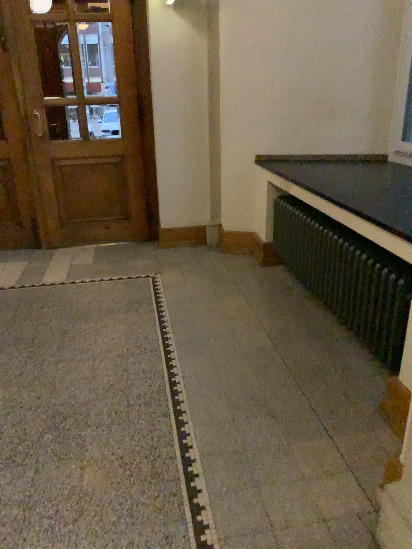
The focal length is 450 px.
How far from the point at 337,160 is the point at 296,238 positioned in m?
1.02

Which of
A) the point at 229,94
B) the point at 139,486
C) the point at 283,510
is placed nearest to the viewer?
the point at 283,510

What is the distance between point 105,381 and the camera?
98.3 inches

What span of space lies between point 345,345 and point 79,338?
1679 millimetres

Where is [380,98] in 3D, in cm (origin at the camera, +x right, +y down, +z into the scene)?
(143, -139, 371)

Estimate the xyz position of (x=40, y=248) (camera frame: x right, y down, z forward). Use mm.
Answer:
(-1697, -204, 4695)

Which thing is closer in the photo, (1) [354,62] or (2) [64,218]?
(1) [354,62]

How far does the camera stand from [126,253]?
455cm

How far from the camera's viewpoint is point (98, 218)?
475 centimetres

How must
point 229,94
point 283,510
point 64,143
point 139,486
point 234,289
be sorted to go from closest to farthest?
point 283,510 < point 139,486 < point 234,289 < point 229,94 < point 64,143

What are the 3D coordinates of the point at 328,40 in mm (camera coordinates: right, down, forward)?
(994, -1838, 3666)

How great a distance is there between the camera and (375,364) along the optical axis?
2.53m

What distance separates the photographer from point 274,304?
336 centimetres

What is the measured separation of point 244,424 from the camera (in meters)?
2.15

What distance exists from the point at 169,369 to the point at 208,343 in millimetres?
353

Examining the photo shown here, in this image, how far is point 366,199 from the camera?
12.1 ft

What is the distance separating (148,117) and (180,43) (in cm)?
78

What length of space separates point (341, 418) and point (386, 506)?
70cm

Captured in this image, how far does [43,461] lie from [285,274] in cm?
248

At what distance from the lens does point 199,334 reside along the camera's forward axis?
2.96m

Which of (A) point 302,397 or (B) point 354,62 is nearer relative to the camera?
(A) point 302,397

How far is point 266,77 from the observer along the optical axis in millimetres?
3877

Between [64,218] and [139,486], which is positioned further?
[64,218]
